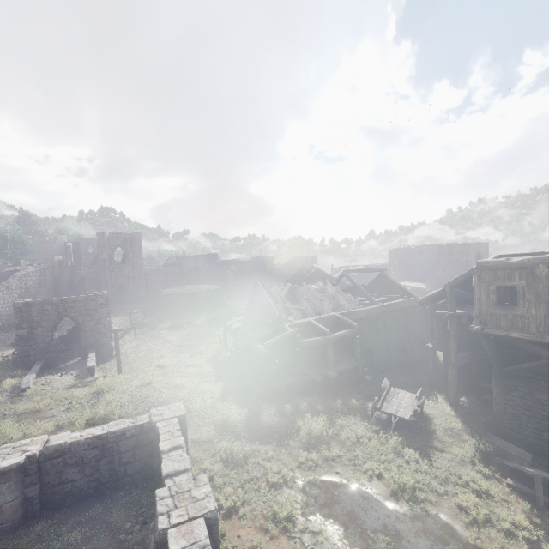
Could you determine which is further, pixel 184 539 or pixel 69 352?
pixel 69 352

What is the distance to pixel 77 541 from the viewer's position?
8.08 m

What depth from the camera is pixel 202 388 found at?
671 inches

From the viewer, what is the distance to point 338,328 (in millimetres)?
21422

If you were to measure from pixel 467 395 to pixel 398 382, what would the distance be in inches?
165

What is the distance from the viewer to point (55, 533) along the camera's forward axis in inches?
328

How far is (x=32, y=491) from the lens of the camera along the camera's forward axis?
885 cm

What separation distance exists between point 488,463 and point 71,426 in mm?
19175

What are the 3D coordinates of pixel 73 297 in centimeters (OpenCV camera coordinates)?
(-1620, 183, 2211)

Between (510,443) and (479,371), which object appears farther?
(479,371)

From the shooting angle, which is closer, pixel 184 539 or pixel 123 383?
pixel 184 539

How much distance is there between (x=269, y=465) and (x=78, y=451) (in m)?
7.14

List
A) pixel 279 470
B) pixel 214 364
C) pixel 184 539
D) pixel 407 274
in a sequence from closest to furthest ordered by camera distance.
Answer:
pixel 184 539, pixel 279 470, pixel 214 364, pixel 407 274

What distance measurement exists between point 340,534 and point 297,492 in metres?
1.94

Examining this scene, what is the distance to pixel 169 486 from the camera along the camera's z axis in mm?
7176

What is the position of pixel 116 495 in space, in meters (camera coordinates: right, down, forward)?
(-5.62, 7.85, 9.75)

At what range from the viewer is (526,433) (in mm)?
12922

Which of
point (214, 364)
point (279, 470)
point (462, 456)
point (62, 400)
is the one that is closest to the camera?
point (279, 470)

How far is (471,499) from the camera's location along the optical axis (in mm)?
9781

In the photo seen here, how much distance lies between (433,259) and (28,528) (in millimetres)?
63314

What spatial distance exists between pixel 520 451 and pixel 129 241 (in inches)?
1857

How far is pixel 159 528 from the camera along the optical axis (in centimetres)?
600

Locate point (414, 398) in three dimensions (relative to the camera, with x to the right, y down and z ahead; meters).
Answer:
(7.43, 6.57, 14.55)
